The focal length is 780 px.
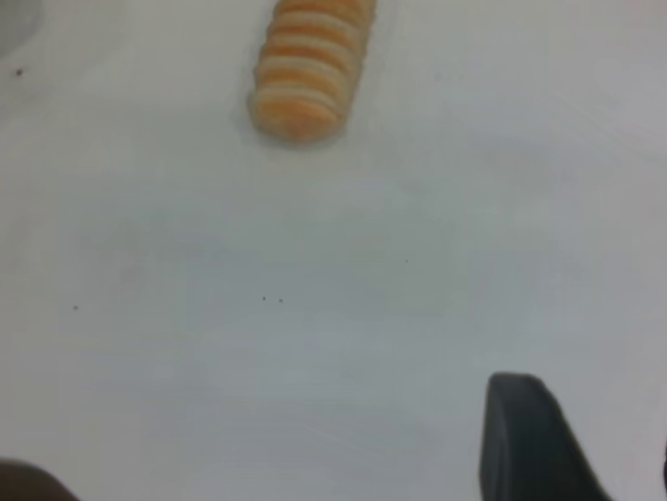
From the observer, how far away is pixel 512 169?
496 millimetres

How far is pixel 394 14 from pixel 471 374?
0.26 m

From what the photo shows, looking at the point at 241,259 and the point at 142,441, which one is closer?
the point at 142,441

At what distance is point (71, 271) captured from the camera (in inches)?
17.56

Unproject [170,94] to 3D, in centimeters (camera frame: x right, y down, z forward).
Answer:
(-10.6, -10.2, 50.2)

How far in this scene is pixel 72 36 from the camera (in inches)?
20.28

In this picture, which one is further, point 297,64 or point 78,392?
point 297,64

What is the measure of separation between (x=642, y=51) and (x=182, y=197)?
0.33m

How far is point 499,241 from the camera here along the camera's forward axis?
1.556ft

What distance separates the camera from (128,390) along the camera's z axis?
0.42 m

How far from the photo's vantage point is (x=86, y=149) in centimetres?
48.1

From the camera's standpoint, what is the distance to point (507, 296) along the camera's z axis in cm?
46.0

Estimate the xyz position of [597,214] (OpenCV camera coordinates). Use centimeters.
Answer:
(16.1, -2.2, 48.7)

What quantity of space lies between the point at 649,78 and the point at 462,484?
301 mm

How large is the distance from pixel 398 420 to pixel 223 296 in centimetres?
12.0

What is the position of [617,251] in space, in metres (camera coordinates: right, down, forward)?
(0.169, 0.001, 0.477)

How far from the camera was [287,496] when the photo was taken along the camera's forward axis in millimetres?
404

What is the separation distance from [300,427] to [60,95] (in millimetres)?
262

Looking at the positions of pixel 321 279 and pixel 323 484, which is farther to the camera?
pixel 321 279

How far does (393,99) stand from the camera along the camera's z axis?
512 millimetres

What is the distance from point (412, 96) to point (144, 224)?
194 mm
